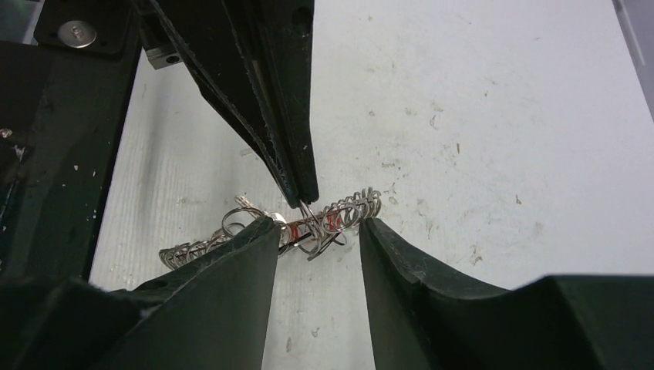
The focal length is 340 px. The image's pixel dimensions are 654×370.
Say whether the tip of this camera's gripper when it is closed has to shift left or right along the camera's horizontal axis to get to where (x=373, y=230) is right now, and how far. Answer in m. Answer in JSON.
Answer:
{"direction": "right", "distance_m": 0.021}

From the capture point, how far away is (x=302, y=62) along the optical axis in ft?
0.396

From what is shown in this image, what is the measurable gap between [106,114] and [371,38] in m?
0.297

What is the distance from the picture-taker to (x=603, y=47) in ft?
1.737

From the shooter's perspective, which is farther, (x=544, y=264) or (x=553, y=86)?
(x=553, y=86)

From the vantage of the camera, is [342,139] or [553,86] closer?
[342,139]

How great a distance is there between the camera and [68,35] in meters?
0.302

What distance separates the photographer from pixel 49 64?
293mm

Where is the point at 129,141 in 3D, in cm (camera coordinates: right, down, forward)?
(-17.2, -3.8, 29.3)

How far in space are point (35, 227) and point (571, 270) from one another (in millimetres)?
521

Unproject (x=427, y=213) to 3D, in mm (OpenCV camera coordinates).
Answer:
(107, 31, 349)

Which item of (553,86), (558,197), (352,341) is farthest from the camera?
(553,86)

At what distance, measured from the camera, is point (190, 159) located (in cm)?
30.2

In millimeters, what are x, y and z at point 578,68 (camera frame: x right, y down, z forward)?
(379, -173, 495)

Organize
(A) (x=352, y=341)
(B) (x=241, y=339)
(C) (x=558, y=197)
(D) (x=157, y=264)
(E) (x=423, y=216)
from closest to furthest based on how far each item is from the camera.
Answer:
(B) (x=241, y=339) < (D) (x=157, y=264) < (A) (x=352, y=341) < (E) (x=423, y=216) < (C) (x=558, y=197)

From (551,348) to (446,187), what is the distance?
35.3 centimetres

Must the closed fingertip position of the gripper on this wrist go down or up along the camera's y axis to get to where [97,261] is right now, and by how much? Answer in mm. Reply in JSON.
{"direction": "down", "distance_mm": 42}

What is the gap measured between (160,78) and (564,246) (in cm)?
47.2

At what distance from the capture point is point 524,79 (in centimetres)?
45.5

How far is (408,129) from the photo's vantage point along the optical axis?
0.376 meters

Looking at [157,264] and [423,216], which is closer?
[157,264]

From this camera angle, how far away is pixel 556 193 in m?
0.406

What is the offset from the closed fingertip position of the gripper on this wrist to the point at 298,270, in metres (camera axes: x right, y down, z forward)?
(-0.020, 0.058, 0.147)

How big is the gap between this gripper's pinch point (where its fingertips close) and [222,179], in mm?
181

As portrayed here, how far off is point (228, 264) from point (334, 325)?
0.225 m

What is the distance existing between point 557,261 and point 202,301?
0.426m

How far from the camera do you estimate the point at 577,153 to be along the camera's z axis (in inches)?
17.22
